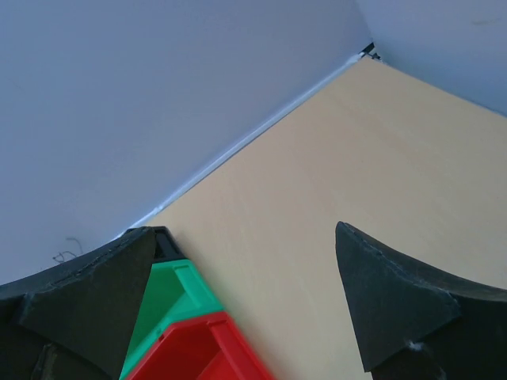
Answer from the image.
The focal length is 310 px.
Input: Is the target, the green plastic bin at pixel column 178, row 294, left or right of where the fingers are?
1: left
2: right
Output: 1
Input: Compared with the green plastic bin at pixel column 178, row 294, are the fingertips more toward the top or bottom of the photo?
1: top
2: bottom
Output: 1
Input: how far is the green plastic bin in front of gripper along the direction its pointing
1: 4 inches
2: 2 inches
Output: 1
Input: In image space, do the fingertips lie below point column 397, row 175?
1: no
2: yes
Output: 2
